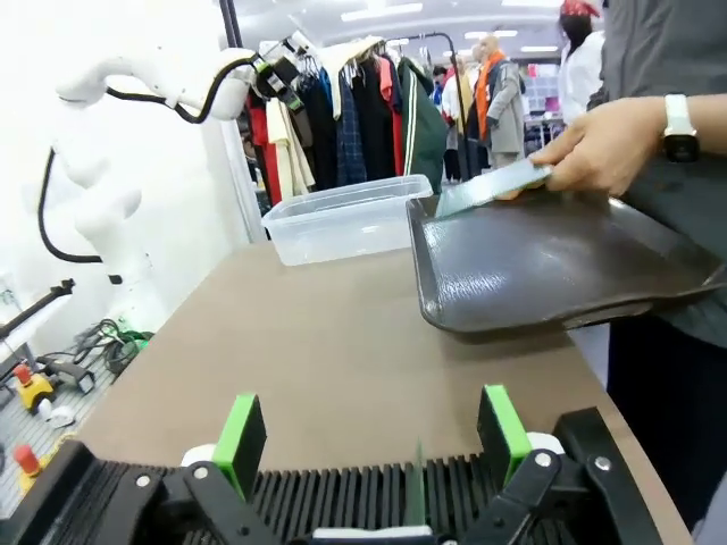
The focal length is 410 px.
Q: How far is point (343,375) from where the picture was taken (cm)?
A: 43.3 cm
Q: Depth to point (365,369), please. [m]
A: 0.434 m
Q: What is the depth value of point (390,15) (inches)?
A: 187.2 in
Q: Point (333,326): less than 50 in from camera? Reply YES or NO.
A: YES
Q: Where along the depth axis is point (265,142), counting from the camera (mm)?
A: 1958 mm
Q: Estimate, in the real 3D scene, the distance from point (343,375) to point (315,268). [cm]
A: 36.4 cm
